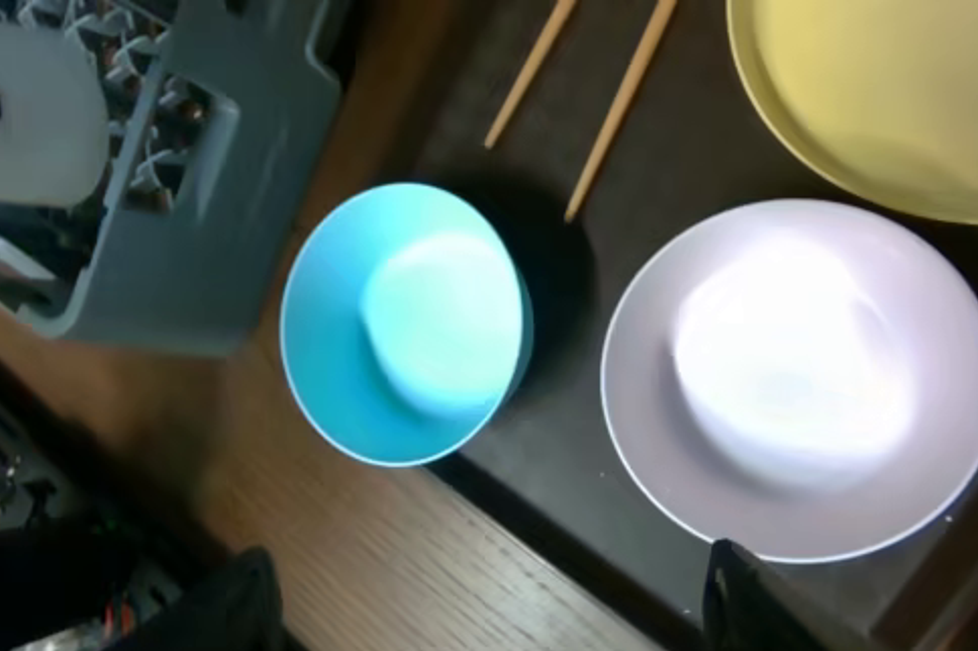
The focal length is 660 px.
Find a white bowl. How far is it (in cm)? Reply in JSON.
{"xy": [801, 366], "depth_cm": 25.1}
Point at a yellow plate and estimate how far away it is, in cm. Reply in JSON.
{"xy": [950, 102], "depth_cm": 23.5}
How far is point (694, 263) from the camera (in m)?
0.24
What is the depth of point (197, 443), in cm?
39.1
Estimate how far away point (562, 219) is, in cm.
29.6
